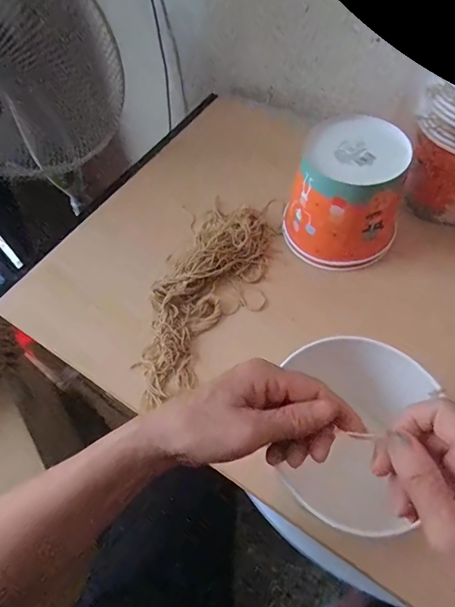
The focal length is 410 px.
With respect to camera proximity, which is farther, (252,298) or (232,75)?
(232,75)

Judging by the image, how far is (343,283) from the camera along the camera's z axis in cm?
74.3

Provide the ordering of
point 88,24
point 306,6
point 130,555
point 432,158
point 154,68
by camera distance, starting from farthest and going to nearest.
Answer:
point 154,68
point 88,24
point 306,6
point 432,158
point 130,555

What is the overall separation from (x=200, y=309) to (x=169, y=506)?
0.27m

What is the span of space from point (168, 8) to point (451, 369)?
883 mm

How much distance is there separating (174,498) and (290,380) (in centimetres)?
35.1

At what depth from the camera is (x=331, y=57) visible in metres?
0.71

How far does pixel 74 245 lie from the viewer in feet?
2.15

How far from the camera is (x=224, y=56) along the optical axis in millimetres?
851

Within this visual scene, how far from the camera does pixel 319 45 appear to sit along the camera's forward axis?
2.345ft

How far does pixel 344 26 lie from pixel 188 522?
2.602 ft

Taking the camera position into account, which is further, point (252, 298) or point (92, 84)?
point (92, 84)

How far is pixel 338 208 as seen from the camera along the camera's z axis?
524 millimetres

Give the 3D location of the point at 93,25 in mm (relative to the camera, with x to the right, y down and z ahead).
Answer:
(-275, -570, 846)

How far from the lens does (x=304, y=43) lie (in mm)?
728

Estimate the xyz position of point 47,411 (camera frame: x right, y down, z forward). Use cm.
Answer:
(-34.3, 20.6, 78.6)

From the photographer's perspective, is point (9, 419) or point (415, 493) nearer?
point (415, 493)

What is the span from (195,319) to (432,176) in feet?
1.27

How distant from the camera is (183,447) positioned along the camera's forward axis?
0.879ft

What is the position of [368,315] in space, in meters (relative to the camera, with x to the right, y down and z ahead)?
(0.262, 0.021, 0.764)

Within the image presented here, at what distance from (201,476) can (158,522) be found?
0.08m

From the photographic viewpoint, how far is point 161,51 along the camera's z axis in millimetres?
913

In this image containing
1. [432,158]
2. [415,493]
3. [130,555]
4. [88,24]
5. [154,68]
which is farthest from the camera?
[154,68]
